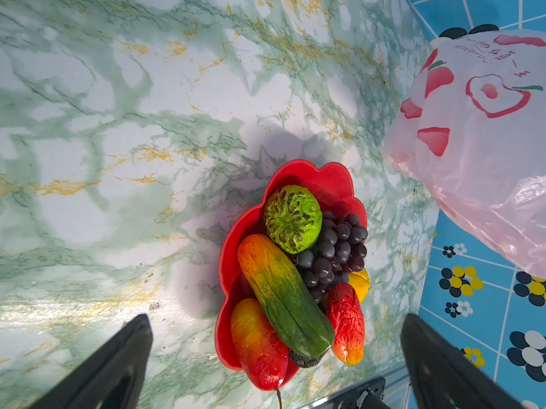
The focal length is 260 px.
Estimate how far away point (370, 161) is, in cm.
47.9
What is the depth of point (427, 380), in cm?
8.3
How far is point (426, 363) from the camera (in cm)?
8.2
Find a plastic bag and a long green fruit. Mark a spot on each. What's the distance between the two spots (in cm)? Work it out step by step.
Plastic bag: at (507, 132), depth ≈ 23.0 cm
Long green fruit: at (301, 324), depth ≈ 24.0 cm
Gap across the image ≈ 24.8 cm
Depth gap = 24.0 − 23.0 = 1.0 cm
Straight-line distance = √(gap across the image² + depth gap²) = √(24.8² + 1.0²) = 24.8 cm
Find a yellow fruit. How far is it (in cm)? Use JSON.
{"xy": [359, 278], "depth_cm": 34.1}
